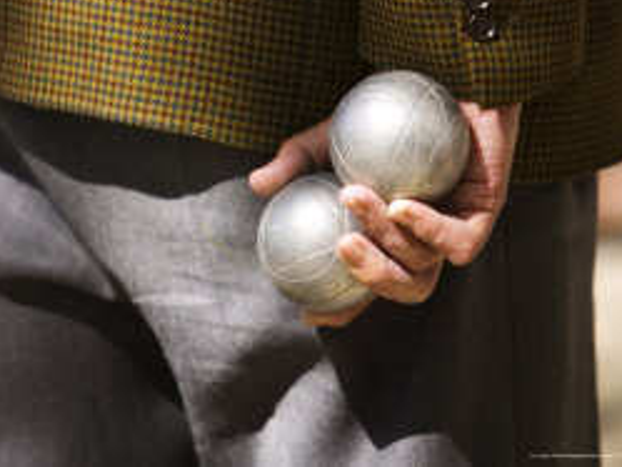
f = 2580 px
How broad is the silver ball at pixel (x=400, y=136)? In m, please. -> 0.07 m
Quick one: depth of the silver ball at pixel (x=400, y=136)? In m, please. -> 1.35 m
